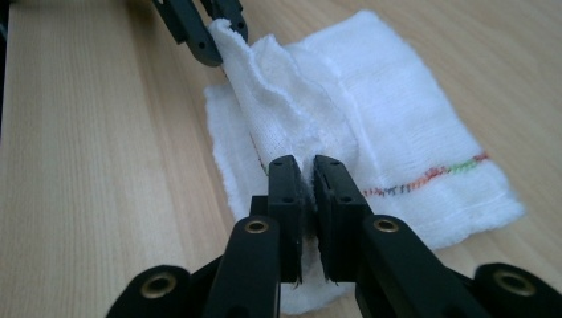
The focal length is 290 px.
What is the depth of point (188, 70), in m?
0.198
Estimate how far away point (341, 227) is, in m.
0.073
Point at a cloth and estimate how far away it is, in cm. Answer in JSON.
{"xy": [336, 96], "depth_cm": 13.8}
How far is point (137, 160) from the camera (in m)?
0.162
